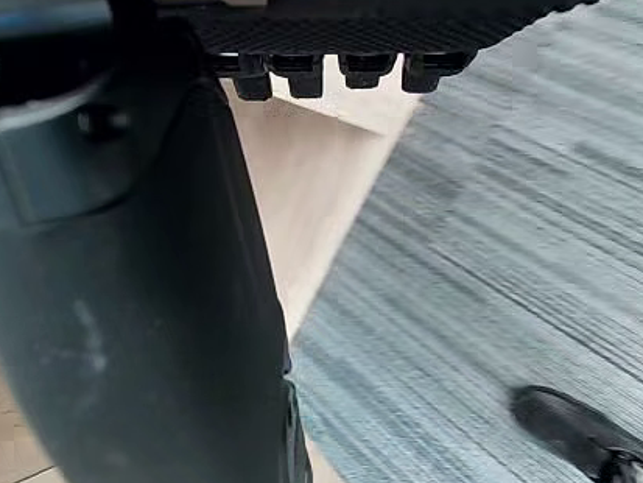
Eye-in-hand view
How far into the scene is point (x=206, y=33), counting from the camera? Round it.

3 inches.

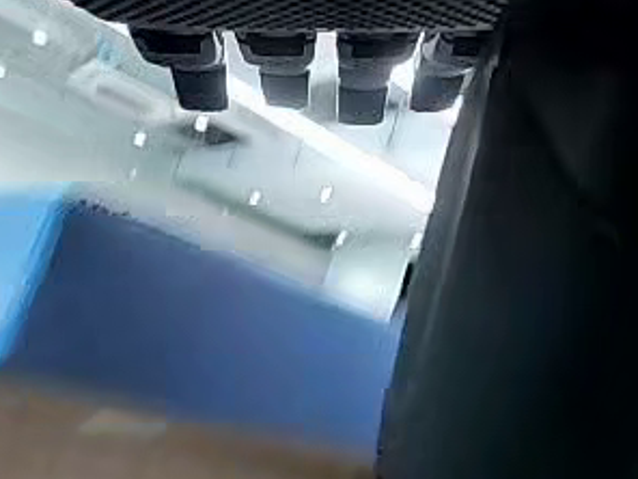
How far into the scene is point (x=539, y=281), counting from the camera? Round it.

2 inches.

